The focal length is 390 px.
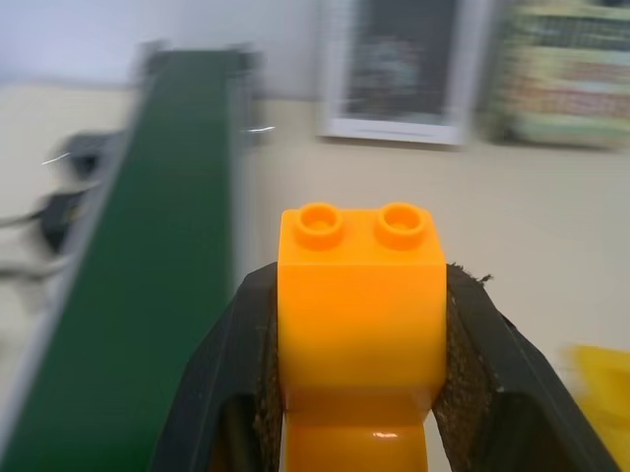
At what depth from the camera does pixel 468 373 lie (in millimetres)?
63

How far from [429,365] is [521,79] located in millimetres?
482

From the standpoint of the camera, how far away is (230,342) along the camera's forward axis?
0.063m

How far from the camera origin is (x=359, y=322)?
2.80 inches

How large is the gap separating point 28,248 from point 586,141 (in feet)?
1.931

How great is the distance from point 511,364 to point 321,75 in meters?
0.519

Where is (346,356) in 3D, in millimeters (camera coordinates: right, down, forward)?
(6, 22, 72)

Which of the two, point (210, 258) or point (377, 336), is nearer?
point (377, 336)

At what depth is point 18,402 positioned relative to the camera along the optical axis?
0.143m

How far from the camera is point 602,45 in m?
0.435

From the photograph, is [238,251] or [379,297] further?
[238,251]

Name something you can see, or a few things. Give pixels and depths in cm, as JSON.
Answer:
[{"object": "small orange-yellow plastic brick", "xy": [358, 296], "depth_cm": 7.1}]

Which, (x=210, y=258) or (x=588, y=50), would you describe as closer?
(x=210, y=258)

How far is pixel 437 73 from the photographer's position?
438 mm

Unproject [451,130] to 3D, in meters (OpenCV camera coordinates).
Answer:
(0.159, -0.125, 0.449)

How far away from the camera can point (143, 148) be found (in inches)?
11.25

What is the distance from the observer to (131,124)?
0.313 metres
